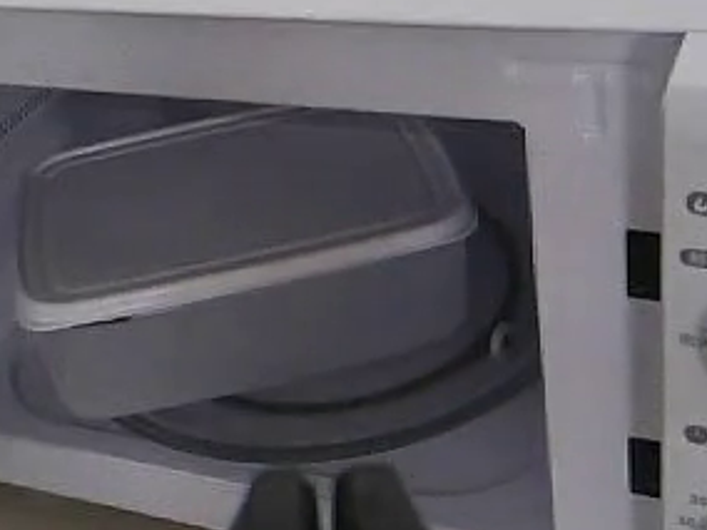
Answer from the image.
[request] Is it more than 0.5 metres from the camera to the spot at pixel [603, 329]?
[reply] no
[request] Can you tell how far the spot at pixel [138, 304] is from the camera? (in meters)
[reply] 0.455
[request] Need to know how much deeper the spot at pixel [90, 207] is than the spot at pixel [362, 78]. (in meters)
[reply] 0.177
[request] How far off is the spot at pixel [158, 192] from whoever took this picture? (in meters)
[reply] 0.516
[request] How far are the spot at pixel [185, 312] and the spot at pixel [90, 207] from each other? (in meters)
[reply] 0.083
